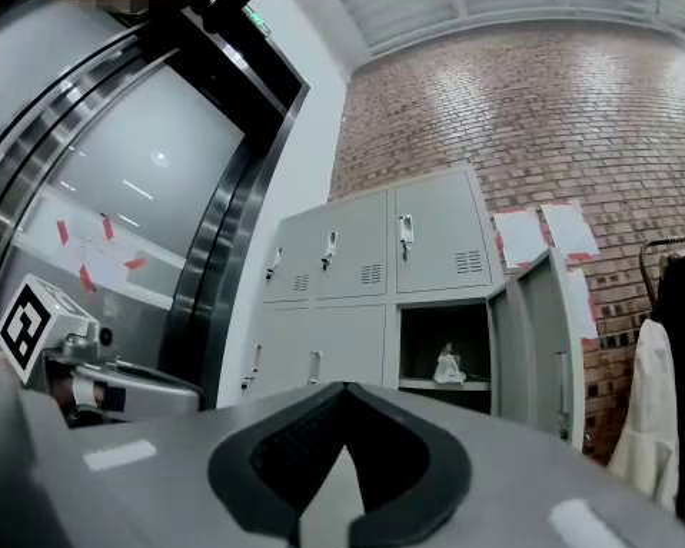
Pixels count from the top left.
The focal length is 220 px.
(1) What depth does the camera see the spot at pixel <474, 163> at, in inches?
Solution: 42.5 in.
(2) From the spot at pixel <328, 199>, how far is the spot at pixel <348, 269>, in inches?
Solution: 39.6 in.
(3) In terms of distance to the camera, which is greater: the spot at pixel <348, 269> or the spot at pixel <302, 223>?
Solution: The spot at pixel <302, 223>.
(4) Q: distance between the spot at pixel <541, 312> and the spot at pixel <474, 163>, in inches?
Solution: 46.2 in.
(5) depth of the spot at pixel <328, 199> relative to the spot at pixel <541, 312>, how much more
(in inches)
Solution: 50.9 in.
